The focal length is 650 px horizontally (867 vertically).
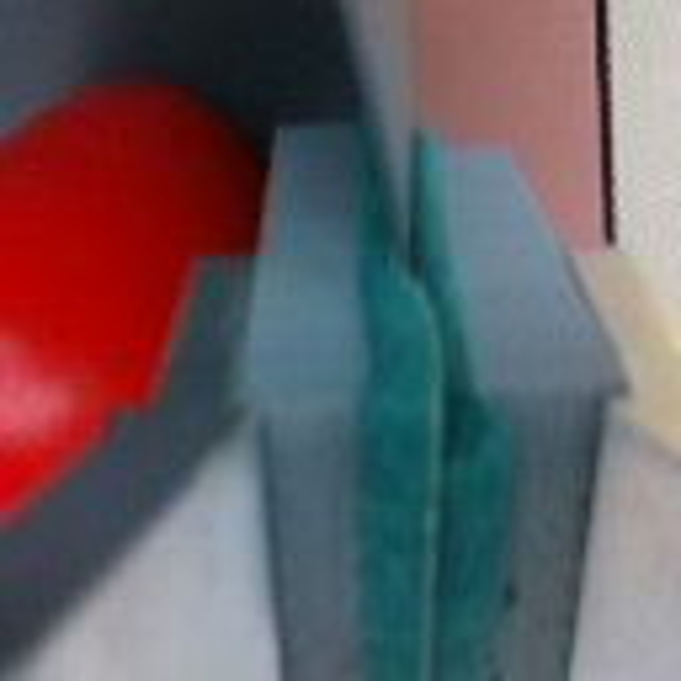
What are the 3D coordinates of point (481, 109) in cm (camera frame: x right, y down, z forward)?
(4.5, -5.7, 20.8)

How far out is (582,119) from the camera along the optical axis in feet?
0.71

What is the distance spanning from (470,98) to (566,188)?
4.2cm

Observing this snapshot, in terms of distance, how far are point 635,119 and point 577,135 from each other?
0.02 meters

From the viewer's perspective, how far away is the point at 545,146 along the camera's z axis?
0.709ft

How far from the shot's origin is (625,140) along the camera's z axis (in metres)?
0.22

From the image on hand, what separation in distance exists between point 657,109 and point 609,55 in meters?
0.02

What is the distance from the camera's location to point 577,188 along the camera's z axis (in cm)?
22.2

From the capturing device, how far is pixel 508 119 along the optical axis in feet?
0.69

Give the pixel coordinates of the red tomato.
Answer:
(109, 252)

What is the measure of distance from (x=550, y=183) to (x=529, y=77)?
2.8 centimetres

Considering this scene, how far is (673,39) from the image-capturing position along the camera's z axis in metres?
0.22

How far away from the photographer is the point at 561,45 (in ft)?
0.69

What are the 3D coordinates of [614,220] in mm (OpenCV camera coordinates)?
(96, -33, 228)

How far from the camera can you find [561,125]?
215 mm
